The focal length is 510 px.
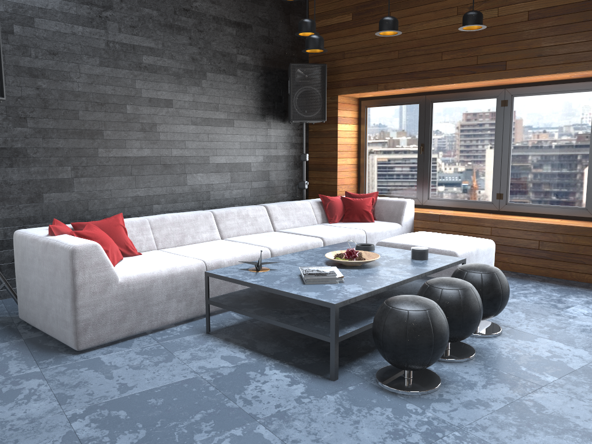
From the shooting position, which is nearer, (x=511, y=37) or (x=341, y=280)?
(x=341, y=280)

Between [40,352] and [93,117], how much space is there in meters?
2.40

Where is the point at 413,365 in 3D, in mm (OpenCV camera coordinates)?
(598, 736, 2606)

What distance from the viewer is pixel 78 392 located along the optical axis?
8.67 ft

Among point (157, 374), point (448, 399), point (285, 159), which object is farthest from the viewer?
point (285, 159)

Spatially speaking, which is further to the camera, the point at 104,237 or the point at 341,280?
the point at 104,237

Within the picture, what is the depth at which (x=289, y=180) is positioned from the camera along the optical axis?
22.3 ft

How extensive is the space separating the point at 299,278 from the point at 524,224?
9.84 feet

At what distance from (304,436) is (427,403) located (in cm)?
68

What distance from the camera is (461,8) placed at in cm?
540

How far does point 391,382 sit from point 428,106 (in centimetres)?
434

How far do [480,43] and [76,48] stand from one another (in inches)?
155

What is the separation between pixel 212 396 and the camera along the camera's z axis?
8.53 ft

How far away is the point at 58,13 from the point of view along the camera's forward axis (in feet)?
14.6

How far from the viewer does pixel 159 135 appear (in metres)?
5.29

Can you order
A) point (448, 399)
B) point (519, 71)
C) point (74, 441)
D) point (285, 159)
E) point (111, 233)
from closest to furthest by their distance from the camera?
point (74, 441)
point (448, 399)
point (111, 233)
point (519, 71)
point (285, 159)

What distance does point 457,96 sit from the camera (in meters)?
5.99

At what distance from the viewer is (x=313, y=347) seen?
128 inches

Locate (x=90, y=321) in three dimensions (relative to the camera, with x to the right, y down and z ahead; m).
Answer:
(-1.27, 0.62, 3.16)

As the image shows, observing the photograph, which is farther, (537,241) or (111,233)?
(537,241)

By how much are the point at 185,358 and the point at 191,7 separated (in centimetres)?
392

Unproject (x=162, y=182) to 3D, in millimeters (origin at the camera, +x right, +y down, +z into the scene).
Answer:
(-1401, -397, 5368)

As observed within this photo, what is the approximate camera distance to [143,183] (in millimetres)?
5205
